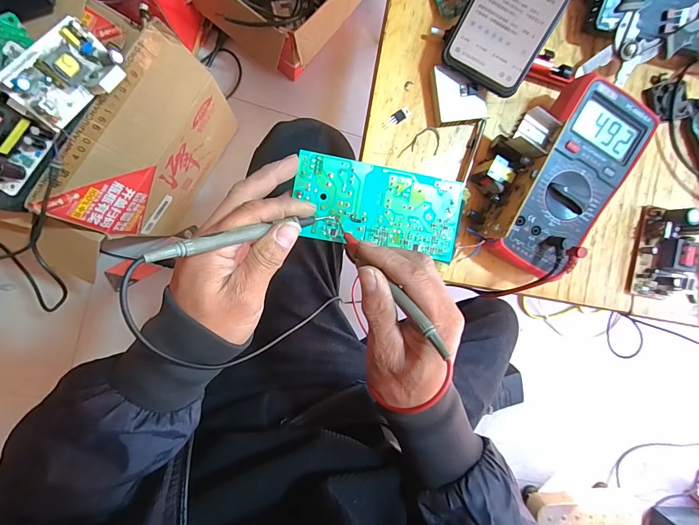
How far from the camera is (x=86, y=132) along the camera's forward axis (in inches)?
18.82

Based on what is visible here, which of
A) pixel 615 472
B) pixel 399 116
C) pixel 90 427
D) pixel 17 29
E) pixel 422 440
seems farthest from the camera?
pixel 615 472

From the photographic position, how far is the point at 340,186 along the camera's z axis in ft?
1.000

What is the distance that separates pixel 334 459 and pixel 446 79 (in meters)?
0.361

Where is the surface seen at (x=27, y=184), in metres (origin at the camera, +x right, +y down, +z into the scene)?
(-0.419, -0.102, 0.468)

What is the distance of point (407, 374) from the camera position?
256 millimetres

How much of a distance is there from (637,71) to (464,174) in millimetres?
227

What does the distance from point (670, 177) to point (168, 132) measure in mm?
672

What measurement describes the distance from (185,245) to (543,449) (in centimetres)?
123.3

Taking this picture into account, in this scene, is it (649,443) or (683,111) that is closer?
(683,111)

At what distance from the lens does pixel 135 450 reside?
0.242 metres

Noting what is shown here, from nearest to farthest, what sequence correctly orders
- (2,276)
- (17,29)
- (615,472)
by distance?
(17,29) < (2,276) < (615,472)

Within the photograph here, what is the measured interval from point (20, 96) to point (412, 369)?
0.515m

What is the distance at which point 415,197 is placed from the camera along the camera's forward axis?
0.311m

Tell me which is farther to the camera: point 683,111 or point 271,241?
point 683,111

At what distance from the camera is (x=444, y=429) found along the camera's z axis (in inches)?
10.95

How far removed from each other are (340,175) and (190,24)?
74.0 cm

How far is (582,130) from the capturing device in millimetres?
321

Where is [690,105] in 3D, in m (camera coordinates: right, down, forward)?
(0.364, -0.167, 0.370)

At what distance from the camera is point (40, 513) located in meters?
0.225

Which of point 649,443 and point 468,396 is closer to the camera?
point 468,396

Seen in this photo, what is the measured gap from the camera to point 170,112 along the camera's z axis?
546 mm

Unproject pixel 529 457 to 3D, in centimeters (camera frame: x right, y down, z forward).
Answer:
(53.4, 57.6, 103.7)
